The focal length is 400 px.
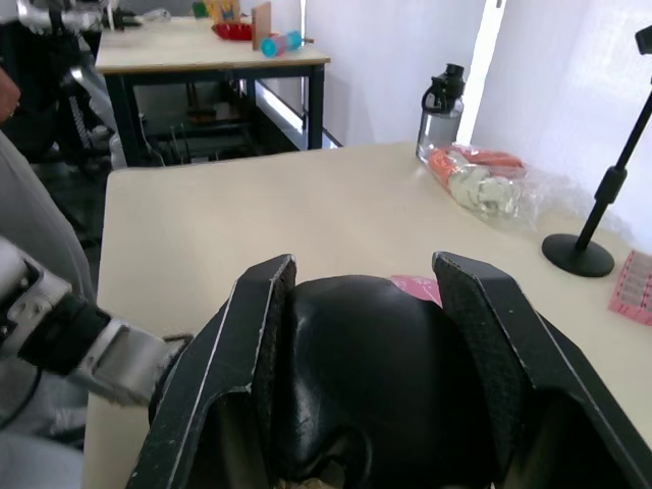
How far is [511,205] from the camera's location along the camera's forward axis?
67.0 centimetres

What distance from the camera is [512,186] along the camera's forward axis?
69.5 centimetres

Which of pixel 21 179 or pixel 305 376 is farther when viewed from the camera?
pixel 21 179

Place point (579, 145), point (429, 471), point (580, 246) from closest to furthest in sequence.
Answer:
point (429, 471) → point (580, 246) → point (579, 145)

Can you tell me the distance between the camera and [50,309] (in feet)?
1.018

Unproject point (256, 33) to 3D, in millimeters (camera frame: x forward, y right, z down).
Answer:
(1615, -293, -849)

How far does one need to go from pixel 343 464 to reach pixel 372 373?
1.5 centimetres

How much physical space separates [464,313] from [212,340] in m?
0.049

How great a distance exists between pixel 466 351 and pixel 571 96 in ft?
3.021

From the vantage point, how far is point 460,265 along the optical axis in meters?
0.085

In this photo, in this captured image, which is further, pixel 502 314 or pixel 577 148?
pixel 577 148

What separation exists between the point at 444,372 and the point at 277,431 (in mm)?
31

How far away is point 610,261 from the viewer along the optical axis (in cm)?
60.8

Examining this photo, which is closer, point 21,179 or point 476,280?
point 476,280

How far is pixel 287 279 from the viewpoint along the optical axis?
0.093 meters

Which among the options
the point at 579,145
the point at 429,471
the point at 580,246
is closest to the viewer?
the point at 429,471

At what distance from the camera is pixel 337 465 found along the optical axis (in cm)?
6.3

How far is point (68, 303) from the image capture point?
320 mm

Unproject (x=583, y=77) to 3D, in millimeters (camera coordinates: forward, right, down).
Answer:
(773, 503, -320)

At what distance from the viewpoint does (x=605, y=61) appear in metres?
0.731

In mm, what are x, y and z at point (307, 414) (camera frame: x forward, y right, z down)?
(66, -3, 29)

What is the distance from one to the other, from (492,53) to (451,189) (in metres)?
0.466

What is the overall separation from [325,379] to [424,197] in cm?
73.4
